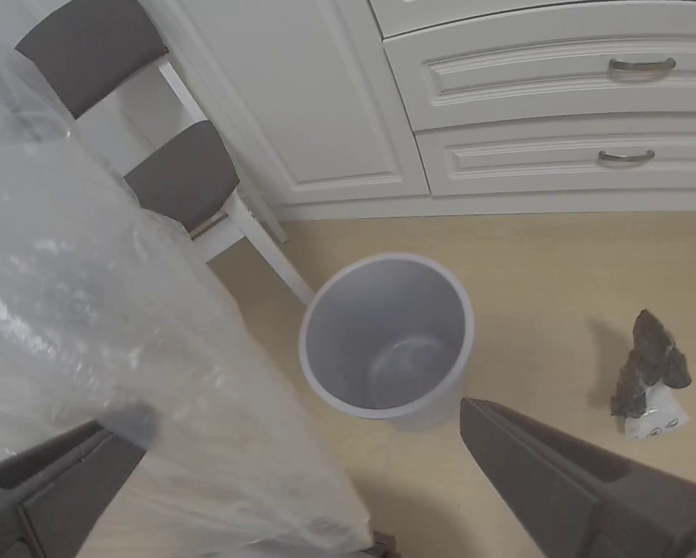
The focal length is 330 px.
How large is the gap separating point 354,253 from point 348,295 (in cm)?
33.1

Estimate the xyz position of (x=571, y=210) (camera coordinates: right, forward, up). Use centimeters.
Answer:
(49.4, 65.8, 13.8)

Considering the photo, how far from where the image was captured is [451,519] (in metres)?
0.46

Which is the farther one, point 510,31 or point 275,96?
point 275,96

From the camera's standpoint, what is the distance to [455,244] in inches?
29.26

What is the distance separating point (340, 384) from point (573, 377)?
38.9 cm

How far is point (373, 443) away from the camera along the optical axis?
1.869 feet

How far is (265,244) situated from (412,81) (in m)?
0.37

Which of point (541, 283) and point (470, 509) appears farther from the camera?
point (541, 283)

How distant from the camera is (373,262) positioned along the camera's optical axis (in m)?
0.49

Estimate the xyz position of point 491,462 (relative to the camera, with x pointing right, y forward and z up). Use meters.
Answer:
(0.040, 0.084, -0.051)

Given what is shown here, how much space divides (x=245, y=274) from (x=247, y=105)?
18.91 inches

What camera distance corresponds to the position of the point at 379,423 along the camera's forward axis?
0.59m

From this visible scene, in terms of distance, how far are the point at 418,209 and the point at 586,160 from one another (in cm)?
38.8

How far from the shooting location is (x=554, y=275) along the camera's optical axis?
0.61m

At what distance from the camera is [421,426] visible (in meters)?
0.54

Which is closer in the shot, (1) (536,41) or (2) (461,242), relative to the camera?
(1) (536,41)

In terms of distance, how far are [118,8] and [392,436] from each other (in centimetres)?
94.2

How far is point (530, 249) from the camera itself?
26.06 inches

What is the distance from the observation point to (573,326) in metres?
0.55

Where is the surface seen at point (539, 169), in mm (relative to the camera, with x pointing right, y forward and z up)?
(383, 594, 203)
